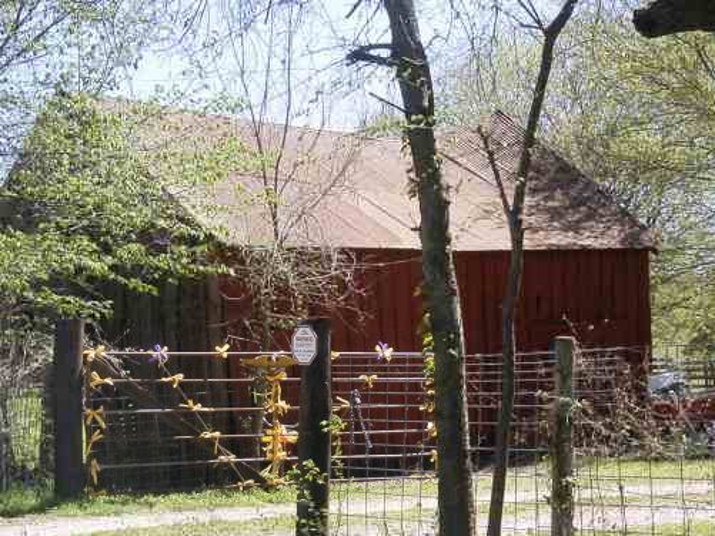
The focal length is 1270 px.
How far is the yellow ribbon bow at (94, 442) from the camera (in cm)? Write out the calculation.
Edges: (100, 430), (85, 454)
Real size ≈ 33.0 cm
Size in the image = sqrt((100 - 85)^2 + (454 - 430)^2) = 28 px
Distance from the camera = focal length * real size / size in the image = 1270 * 33.0 / 28 = 1496.8 cm
